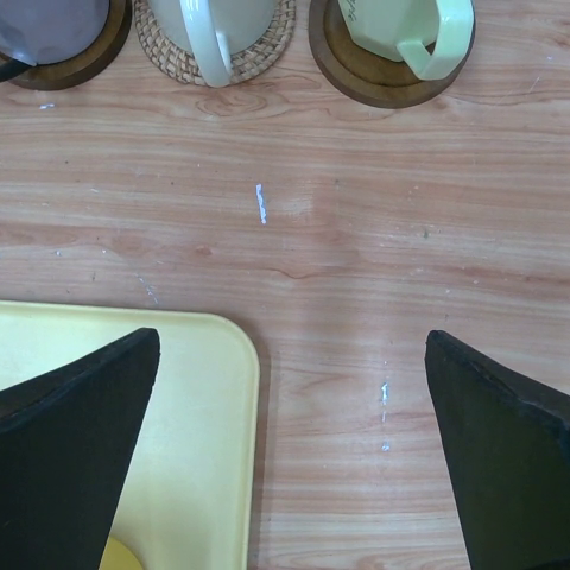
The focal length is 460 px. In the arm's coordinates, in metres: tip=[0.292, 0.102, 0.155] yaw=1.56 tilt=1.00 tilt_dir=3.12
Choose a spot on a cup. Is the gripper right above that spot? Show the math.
Cup: pixel (397, 30)
Going straight down, the gripper lands at: (295, 343)
Gap right in the picture ≈ 0.054 m
Gap up in the picture ≈ 0.170 m
Picture right, in the arm's axes = (cos(yaw), sin(yaw)) = (cos(1.56), sin(1.56)) = (0.011, 1.000)
Picture up, in the arm's axes = (-sin(yaw), cos(yaw)) = (-1.000, 0.011)
Move = gap right × picture right + gap up × picture up = 0.054 × (0.011, 1.000) + 0.170 × (-1.000, 0.011) = (-0.169, 0.056) m
New position = tip + move = (0.292, 0.102) + (-0.169, 0.056) = (0.123, 0.158) m
Length of the move = √((-0.169)² + 0.056²) = 0.178 m
Lined up (within 0.02 m)? 0.178 ≥ 0.02, so no
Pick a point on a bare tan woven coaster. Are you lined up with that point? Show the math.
Bare tan woven coaster: pixel (169, 58)
Going straight down, the gripper lands at: (295, 343)
Gap right in the picture ≈ -0.085 m
Gap up in the picture ≈ 0.183 m
Picture right, in the arm's axes = (cos(yaw), sin(yaw)) = (cos(1.56), sin(1.56)) = (0.011, 1.000)
Picture up, in the arm's axes = (-sin(yaw), cos(yaw)) = (-1.000, 0.011)
Move = gap right × picture right + gap up × picture up = -0.085 × (0.011, 1.000) + 0.183 × (-1.000, 0.011) = (-0.184, -0.083) m
New position = tip + move = (0.292, 0.102) + (-0.184, -0.083) = (0.108, 0.019) m
Length of the move = √((-0.184)² + (-0.083)²) = 0.202 m
Lined up (within 0.02 m)? 0.202 ≥ 0.02, so no
